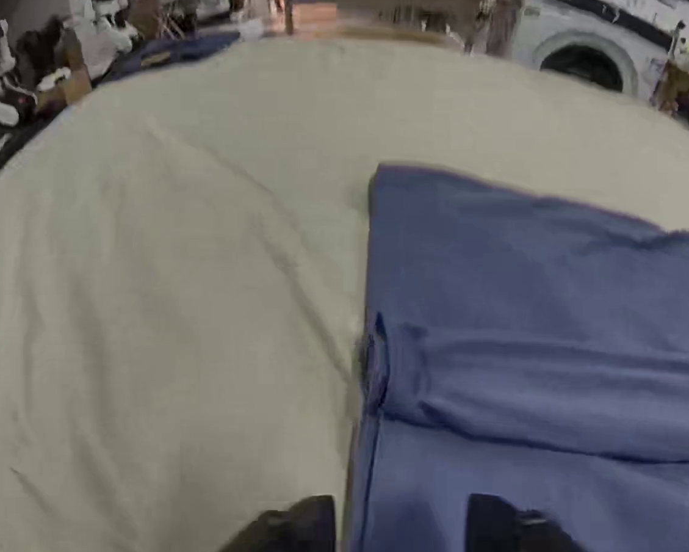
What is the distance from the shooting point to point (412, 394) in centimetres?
15.0

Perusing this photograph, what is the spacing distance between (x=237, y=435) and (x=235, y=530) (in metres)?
0.04

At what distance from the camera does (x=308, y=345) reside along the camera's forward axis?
172 millimetres

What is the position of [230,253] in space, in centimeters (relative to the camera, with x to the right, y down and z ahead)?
(-7.2, -1.6, 21.7)

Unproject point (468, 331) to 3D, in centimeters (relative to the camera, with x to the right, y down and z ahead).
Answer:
(6.5, 2.8, 17.3)

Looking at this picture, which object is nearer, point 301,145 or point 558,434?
point 558,434

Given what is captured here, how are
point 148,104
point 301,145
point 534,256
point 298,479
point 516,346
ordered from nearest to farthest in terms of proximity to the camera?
point 298,479 < point 516,346 < point 534,256 < point 301,145 < point 148,104

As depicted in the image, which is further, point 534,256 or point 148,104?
point 148,104

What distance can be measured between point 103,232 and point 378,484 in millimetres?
273

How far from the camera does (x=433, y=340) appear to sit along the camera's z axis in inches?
6.69

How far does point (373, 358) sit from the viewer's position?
0.537 ft

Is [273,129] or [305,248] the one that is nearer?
[305,248]

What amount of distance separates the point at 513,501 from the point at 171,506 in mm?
155

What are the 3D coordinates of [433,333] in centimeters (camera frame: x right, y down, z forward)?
(4.6, 2.9, 17.3)

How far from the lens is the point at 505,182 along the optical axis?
27.3 cm

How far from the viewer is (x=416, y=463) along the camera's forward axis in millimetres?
130

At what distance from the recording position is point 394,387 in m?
0.15

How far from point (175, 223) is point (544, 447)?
27.4cm

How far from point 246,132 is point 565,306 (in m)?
0.32

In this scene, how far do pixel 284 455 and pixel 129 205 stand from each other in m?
0.25

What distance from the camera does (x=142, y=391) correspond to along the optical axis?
6.25 inches

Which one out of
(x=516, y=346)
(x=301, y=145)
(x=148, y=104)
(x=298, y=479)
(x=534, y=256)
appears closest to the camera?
(x=298, y=479)

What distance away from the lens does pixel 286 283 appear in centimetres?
20.0
